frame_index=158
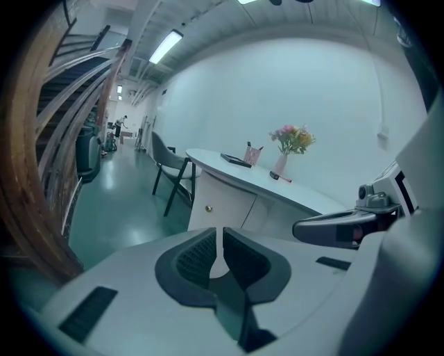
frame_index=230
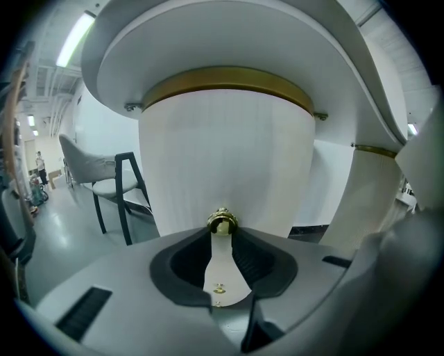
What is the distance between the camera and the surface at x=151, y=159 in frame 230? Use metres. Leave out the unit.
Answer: 0.12
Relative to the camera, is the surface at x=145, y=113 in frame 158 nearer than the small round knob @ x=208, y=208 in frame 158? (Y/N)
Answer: N
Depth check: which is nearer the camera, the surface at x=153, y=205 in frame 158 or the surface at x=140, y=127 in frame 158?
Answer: surface at x=153, y=205 in frame 158
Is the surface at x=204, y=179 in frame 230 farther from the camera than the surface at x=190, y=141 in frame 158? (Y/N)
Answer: N
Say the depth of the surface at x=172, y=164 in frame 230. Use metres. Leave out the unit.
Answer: 0.11
